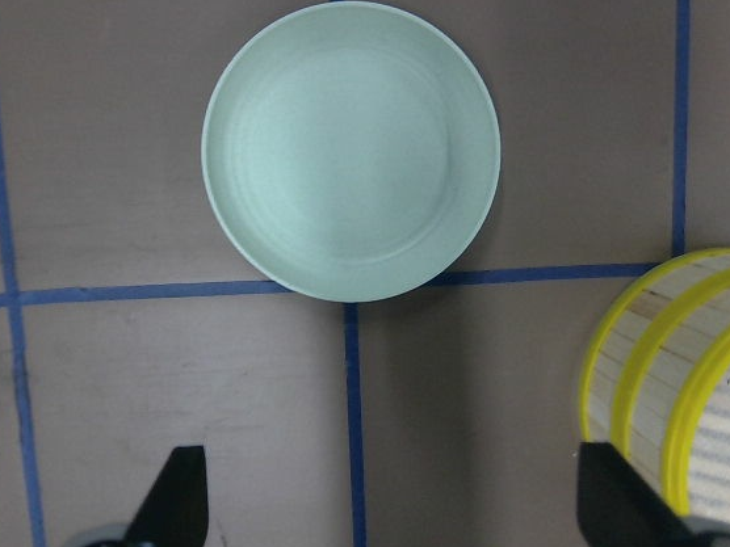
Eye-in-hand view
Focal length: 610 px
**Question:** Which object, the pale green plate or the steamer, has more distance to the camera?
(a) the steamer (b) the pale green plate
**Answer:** b

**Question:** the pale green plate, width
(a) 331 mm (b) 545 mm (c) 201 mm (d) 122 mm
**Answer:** c

